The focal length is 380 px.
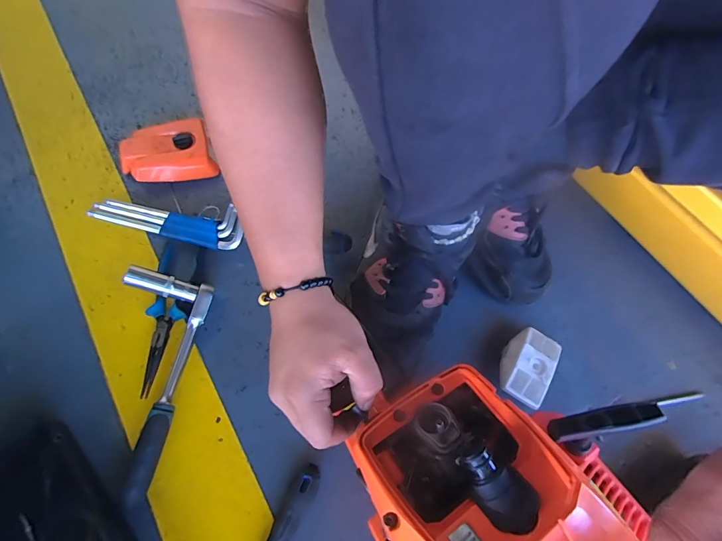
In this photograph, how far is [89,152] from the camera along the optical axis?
1.902ft

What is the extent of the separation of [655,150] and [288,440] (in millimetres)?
453

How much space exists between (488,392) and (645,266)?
0.375m

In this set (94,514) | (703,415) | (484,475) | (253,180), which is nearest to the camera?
(484,475)

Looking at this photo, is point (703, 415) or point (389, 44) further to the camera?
point (703, 415)

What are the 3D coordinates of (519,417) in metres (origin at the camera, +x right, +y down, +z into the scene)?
(0.111, 0.103, 0.269)

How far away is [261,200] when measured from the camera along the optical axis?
297 millimetres

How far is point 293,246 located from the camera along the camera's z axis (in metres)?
0.300

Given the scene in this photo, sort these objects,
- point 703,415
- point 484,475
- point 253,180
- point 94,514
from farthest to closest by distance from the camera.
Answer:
1. point 703,415
2. point 94,514
3. point 253,180
4. point 484,475

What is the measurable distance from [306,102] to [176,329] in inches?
12.53

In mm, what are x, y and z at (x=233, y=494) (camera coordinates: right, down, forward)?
(-134, 237, 406)

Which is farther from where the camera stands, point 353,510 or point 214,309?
point 214,309

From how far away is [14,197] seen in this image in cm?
55.5

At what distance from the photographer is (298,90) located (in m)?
0.296

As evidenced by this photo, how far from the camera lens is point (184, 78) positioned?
649 millimetres

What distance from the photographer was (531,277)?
0.464 meters

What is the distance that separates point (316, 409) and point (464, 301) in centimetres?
28.6

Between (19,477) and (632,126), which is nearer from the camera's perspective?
(632,126)

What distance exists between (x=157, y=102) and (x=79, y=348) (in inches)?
15.74

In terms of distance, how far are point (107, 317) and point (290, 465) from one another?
0.291 m

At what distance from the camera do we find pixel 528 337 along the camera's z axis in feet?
1.461

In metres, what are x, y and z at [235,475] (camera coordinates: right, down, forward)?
(-0.135, 0.221, 0.413)

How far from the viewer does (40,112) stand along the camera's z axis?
591 mm
